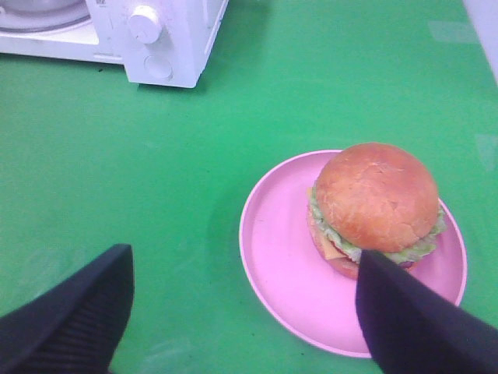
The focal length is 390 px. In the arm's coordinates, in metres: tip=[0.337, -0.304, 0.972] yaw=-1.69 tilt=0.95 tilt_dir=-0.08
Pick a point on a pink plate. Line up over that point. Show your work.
Pink plate: pixel (288, 266)
Where the gripper would land: (259, 371)
Error right in the picture ≈ 0.028 m
Error up in the picture ≈ 0.082 m
Picture right, in the arm's axes = (cos(yaw), sin(yaw)) = (cos(-1.69), sin(-1.69)) = (-0.119, -0.993)
Picture up, in the arm's axes = (-sin(yaw), cos(yaw)) = (0.993, -0.119)
Move = error right × picture right + error up × picture up = 0.028 × (-0.119, -0.993) + 0.082 × (0.993, -0.119) = (0.078, -0.038) m
Goal = tip + move = (0.337, -0.304) + (0.078, -0.038) = (0.415, -0.342) m
Distance to move = √(0.078² + (-0.038)²) = 0.087 m
Lined up already (within 0.02 m)? 0.087 ≥ 0.02, so no
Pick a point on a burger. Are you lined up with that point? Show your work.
Burger: pixel (375, 206)
Where the gripper would land: (259, 371)
Error right in the picture ≈ 0.088 m
Error up in the picture ≈ 0.097 m
Picture right, in the arm's axes = (cos(yaw), sin(yaw)) = (cos(-1.69), sin(-1.69)) = (-0.119, -0.993)
Picture up, in the arm's axes = (-sin(yaw), cos(yaw)) = (0.993, -0.119)
Move = error right × picture right + error up × picture up = 0.088 × (-0.119, -0.993) + 0.097 × (0.993, -0.119) = (0.086, -0.099) m
Goal = tip + move = (0.337, -0.304) + (0.086, -0.099) = (0.423, -0.403) m
Distance to move = √(0.086² + (-0.099)²) = 0.131 m
Lined up (within 0.02 m)? 0.131 ≥ 0.02, so no
